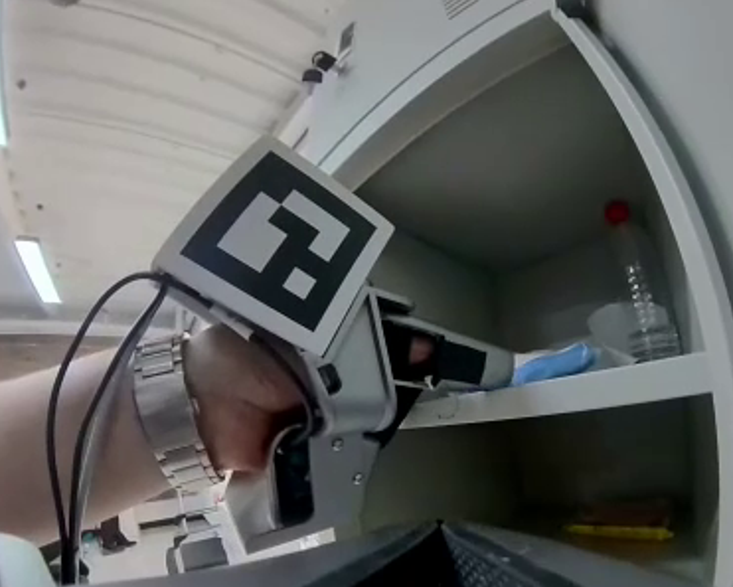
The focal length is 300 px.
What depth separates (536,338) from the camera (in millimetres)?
455

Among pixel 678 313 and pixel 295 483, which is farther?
pixel 678 313

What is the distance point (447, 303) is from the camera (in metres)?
0.432

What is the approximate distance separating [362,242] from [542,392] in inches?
4.87

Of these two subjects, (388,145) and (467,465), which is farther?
(467,465)

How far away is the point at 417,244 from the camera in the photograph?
43.1cm

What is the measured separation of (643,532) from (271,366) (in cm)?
42.0

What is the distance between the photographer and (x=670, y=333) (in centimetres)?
23.0

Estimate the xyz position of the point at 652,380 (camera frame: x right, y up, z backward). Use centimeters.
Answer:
(13.5, -3.4, -9.6)

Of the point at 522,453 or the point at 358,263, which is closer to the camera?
the point at 358,263

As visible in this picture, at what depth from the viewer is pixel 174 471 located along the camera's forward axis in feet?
0.402

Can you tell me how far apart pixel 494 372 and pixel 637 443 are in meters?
0.368

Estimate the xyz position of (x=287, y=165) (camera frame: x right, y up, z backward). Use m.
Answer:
(-0.036, 0.057, -0.137)

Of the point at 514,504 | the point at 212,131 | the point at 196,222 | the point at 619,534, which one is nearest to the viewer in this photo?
the point at 196,222

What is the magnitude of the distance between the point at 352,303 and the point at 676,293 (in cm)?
31.0

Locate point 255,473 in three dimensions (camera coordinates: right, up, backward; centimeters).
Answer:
(-6.0, -8.5, -13.3)

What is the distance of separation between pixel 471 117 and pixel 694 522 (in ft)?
1.602

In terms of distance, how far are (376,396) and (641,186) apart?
1.269ft

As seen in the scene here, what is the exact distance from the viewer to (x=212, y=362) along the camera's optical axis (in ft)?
0.444

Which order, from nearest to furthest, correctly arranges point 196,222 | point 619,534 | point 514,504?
point 196,222 → point 619,534 → point 514,504

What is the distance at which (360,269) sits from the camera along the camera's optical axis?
0.133m

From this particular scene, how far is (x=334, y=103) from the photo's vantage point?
12.94 inches

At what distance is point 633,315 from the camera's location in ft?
0.891
